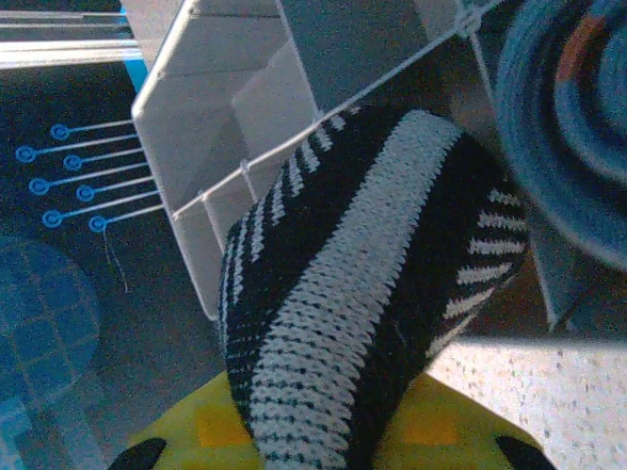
Operator: What distance separates the rolled grey-blue sock at (589, 114) from the camera?
A: 14.2 centimeters B: 6.7 centimeters
Robot: B
Operator: How far from the grey tray at (226, 94) is the rolled grey-blue sock at (589, 114)?
A: 27.9 centimeters B: 40.0 centimeters
Robot: A
Operator: Who's farther from the camera here, the grey tray at (226, 94) or the point at (569, 119)?
A: the point at (569, 119) B: the grey tray at (226, 94)
Robot: B
Operator: From where this photo was taken, how far away is the point at (466, 282)?
A: 3.8 centimeters B: 7.8 centimeters
Robot: B
Operator: Work out how far the black striped sock at (375, 296) is from the point at (466, 282).
A: 2.3 centimeters B: 4.9 centimeters
Robot: A
Operator: Depth reading at the point at (446, 190)?
A: 4.5 centimeters B: 7.8 centimeters C: 23.6 centimeters D: 13.6 centimeters
Robot: B
